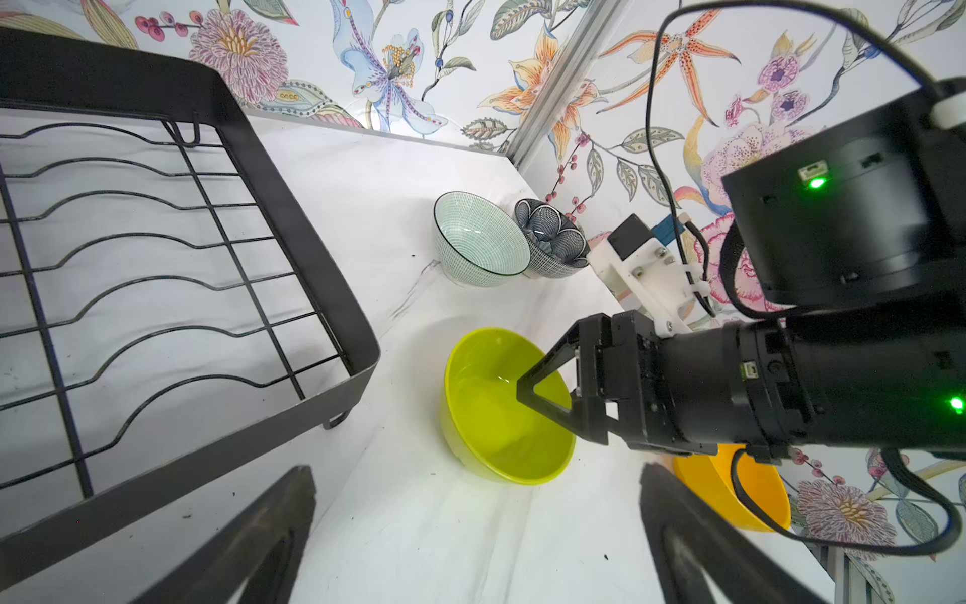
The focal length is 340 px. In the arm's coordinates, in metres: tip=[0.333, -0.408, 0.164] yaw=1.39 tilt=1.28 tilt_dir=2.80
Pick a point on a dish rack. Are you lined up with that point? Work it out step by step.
Dish rack: pixel (179, 305)
Going straight down, the gripper lands at: (347, 574)
Offset right in the image ≈ -0.137 m
Offset up in the image ≈ 0.113 m
Image right, in the arm's axes = (cos(yaw), sin(yaw)) = (cos(1.39), sin(1.39)) = (0.180, 0.984)
Image up, in the arm's axes = (-sin(yaw), cos(yaw)) = (-0.984, 0.180)
Move = offset right * image right + offset up * image up = -0.137 * (0.180, 0.984) + 0.113 * (-0.984, 0.180) = (-0.136, -0.114) m
Target = tip + move = (0.333, -0.408) + (-0.136, -0.114) = (0.197, -0.522) m
Distance to move = sqrt((-0.136)^2 + (-0.114)^2) = 0.177 m
Lined up (within 0.02 m)? 0.177 >= 0.02, so no
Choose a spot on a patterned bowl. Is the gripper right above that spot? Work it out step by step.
Patterned bowl: pixel (481, 244)
Going straight down, the gripper lands at: (347, 574)
Offset right in the image ≈ 0.073 m
Offset up in the image ≈ 0.287 m
Image right, in the arm's axes = (cos(yaw), sin(yaw)) = (cos(1.39), sin(1.39)) = (0.180, 0.984)
Image up, in the arm's axes = (-sin(yaw), cos(yaw)) = (-0.984, 0.180)
Move = offset right * image right + offset up * image up = 0.073 * (0.180, 0.984) + 0.287 * (-0.984, 0.180) = (-0.269, 0.123) m
Target = tip + move = (0.333, -0.408) + (-0.269, 0.123) = (0.064, -0.285) m
Distance to move = sqrt((-0.269)^2 + 0.123^2) = 0.296 m
Lined up (within 0.02 m)? 0.296 >= 0.02, so no
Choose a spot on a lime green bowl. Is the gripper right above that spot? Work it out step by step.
Lime green bowl: pixel (504, 441)
Going straight down, the gripper lands at: (347, 574)
Offset right in the image ≈ 0.101 m
Offset up in the image ≈ 0.085 m
Image right, in the arm's axes = (cos(yaw), sin(yaw)) = (cos(1.39), sin(1.39)) = (0.180, 0.984)
Image up, in the arm's axes = (-sin(yaw), cos(yaw)) = (-0.984, 0.180)
Move = offset right * image right + offset up * image up = 0.101 * (0.180, 0.984) + 0.085 * (-0.984, 0.180) = (-0.065, 0.115) m
Target = tip + move = (0.333, -0.408) + (-0.065, 0.115) = (0.268, -0.293) m
Distance to move = sqrt((-0.065)^2 + 0.115^2) = 0.132 m
Lined up (within 0.02 m)? 0.132 >= 0.02, so no
